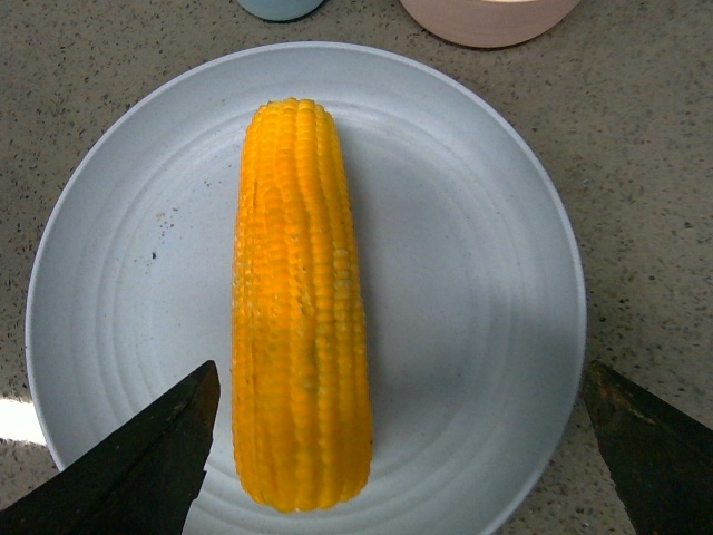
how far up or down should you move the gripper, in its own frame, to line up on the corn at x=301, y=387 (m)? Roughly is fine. 0.03 m down
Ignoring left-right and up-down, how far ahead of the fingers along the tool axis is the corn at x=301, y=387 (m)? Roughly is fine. 0.03 m
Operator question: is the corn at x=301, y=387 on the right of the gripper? no
